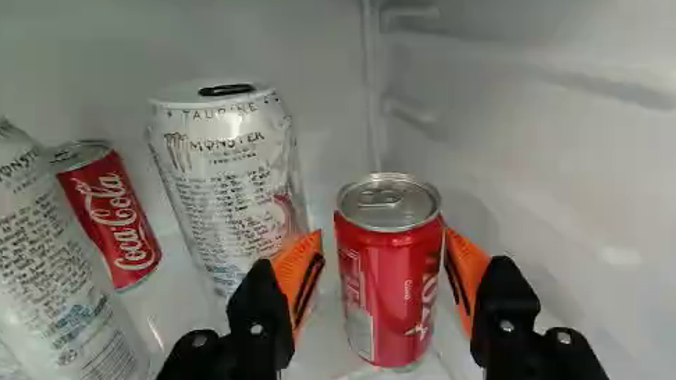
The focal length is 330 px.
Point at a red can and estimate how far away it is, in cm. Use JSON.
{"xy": [390, 226], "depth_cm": 15.6}
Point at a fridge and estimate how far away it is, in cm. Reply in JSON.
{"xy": [557, 28], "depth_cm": 17.0}
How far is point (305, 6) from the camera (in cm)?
29.8
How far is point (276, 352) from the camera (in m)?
0.12
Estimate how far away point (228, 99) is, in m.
0.14
